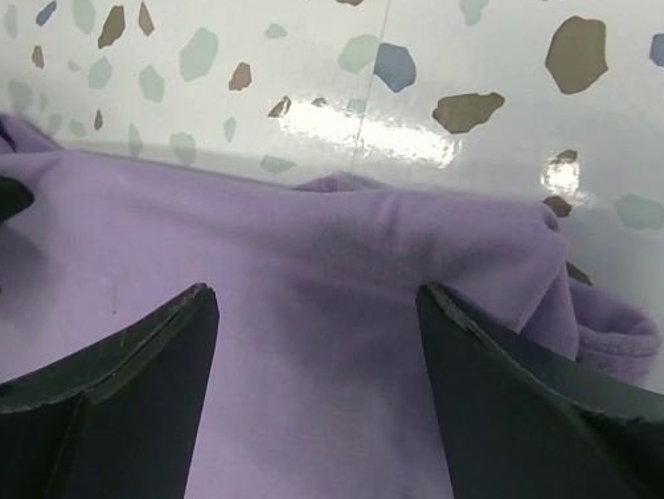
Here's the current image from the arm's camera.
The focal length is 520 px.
### From where the camera sits, does the spot at pixel (357,39) lie nearer than the spot at pixel (508,441)?
no

### From where the camera is, is the spot at pixel (300,203) the more distant one compared to the spot at pixel (595,106)?
yes

### Is the spot at pixel (263,40) or the spot at pixel (478,57) the nearer one?
the spot at pixel (478,57)

### Distance of the spot at pixel (251,85) from the lens in cm? A rough figure will do. Write numbers in words.
eighteen centimetres

